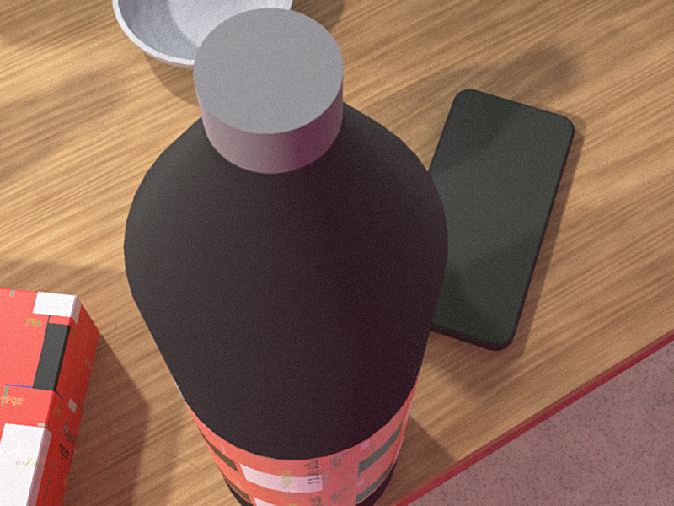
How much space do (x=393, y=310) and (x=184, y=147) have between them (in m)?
0.065

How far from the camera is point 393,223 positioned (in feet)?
0.793

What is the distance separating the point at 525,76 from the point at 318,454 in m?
0.320

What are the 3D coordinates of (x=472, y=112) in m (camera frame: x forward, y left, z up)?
(0.549, -0.074, 0.077)

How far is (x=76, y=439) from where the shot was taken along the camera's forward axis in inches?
18.99

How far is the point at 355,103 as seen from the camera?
1.842ft

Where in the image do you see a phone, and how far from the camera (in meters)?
[494,210], 0.525 meters

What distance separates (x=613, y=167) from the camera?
54.5 cm

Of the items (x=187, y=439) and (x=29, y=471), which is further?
(x=187, y=439)

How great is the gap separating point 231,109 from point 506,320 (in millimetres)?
328

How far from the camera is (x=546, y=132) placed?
1.786ft

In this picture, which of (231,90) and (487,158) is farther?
(487,158)

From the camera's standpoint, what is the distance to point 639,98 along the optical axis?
1.847 feet

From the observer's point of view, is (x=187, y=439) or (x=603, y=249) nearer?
(x=187, y=439)

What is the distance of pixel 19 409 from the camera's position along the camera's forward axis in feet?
1.435

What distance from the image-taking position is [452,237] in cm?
51.9

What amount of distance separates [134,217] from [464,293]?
0.884 ft

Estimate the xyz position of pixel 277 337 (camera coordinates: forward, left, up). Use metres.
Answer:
(0.242, 0.014, -0.020)
